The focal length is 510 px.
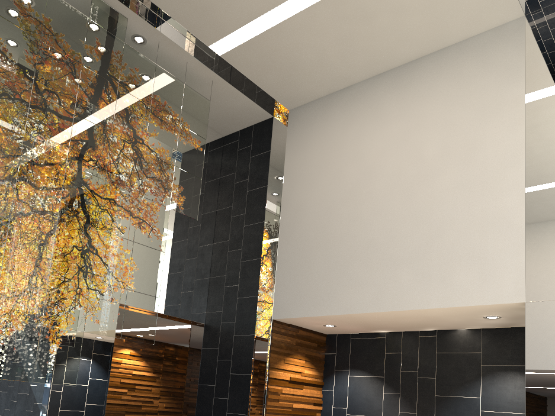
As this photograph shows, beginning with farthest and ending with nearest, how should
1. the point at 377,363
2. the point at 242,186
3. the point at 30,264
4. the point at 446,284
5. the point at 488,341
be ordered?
the point at 242,186 → the point at 377,363 → the point at 488,341 → the point at 446,284 → the point at 30,264

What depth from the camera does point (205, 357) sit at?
7.44 meters

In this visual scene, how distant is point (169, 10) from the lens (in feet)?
21.1

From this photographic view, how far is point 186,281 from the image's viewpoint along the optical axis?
24.9ft

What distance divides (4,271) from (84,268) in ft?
2.70

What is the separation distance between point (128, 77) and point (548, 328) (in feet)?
17.3

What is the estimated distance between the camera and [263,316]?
6972 mm

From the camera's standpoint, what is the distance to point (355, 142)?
6990mm

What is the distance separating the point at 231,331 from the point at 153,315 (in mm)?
1680

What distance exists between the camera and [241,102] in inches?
313

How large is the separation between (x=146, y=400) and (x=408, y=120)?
7279 mm

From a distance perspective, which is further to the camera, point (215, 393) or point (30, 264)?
point (215, 393)

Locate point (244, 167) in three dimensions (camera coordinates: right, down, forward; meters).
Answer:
(-0.51, -0.61, 8.27)

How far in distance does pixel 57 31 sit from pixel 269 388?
4.73 m

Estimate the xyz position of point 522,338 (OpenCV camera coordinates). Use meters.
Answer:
(2.94, 1.53, 5.95)

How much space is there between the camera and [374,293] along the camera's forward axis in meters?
5.99

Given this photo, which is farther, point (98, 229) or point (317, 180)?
point (317, 180)

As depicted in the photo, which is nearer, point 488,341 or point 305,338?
point 488,341

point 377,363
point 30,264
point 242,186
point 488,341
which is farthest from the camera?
point 242,186

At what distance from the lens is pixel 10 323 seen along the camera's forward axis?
4642 millimetres

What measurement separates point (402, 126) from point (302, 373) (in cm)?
354

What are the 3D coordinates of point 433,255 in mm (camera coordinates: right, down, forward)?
(1728, 527, 5689)

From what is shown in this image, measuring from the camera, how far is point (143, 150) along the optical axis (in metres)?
6.32
